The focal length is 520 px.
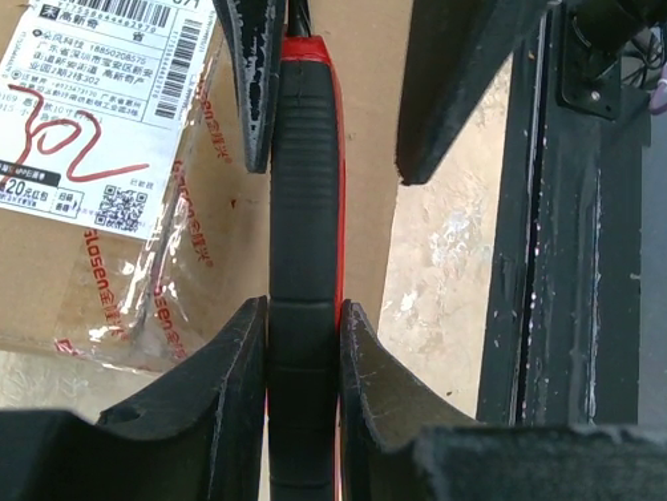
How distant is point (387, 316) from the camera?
1.377ft

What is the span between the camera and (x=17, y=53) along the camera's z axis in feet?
0.665

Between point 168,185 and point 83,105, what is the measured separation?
47 mm

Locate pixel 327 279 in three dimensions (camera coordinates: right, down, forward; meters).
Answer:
(-0.001, 0.007, 0.123)

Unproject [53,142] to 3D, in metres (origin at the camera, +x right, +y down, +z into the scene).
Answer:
(-0.109, -0.042, 0.198)

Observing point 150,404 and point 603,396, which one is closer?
point 150,404

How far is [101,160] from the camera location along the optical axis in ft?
0.659

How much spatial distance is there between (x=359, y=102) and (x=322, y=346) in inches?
5.79

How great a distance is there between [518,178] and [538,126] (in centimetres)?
6.5

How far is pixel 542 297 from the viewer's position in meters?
0.461

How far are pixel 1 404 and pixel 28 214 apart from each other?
0.689ft

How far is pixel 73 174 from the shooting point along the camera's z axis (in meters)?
0.197

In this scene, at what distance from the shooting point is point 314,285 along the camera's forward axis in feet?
0.404

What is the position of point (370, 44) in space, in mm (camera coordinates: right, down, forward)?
(18, -100, 248)

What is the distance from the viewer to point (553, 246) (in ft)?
1.559

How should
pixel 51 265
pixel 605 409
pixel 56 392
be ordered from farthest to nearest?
pixel 605 409, pixel 56 392, pixel 51 265

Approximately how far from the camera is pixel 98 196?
0.198 m

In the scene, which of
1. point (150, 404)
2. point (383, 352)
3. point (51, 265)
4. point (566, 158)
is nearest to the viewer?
point (150, 404)

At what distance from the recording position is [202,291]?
19.9 centimetres

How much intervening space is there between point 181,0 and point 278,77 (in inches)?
5.56

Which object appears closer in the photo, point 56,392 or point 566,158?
point 56,392

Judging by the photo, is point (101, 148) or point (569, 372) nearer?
point (101, 148)

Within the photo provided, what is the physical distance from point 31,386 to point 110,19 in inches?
9.82
